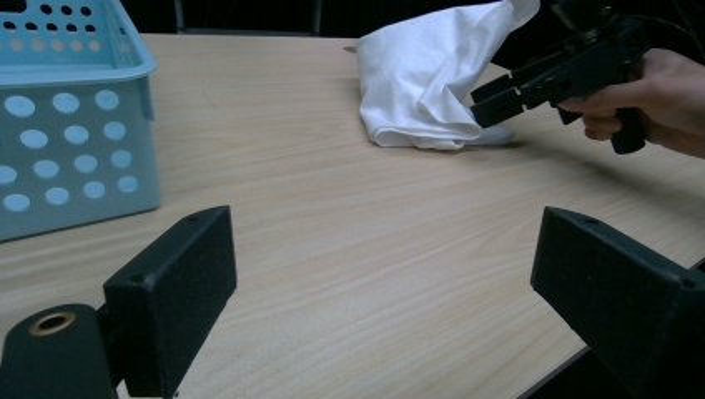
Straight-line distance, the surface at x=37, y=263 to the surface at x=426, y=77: 30.7 cm.
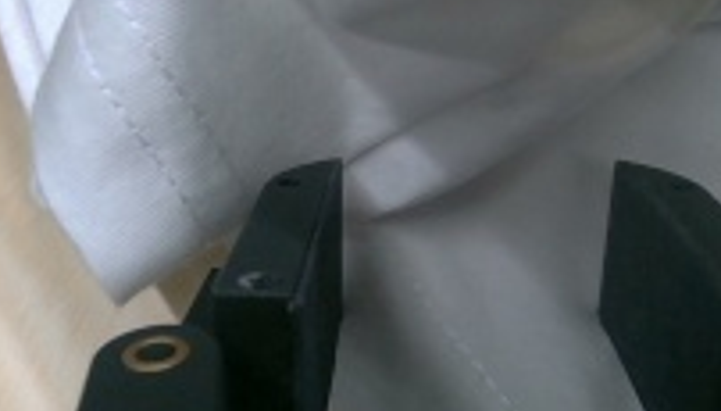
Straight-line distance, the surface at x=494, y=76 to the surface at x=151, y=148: 3.9 cm.
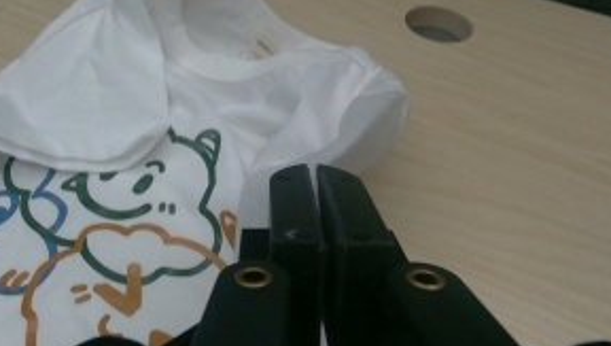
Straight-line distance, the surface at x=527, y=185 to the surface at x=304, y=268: 20.8 cm.
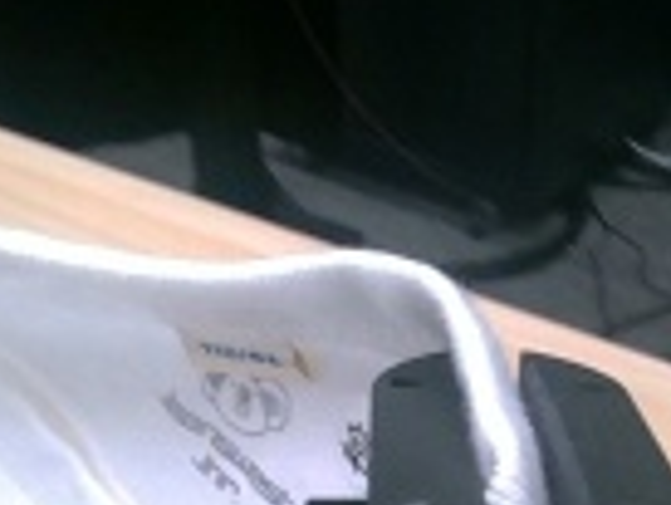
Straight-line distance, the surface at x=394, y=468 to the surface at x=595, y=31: 169.4 cm.
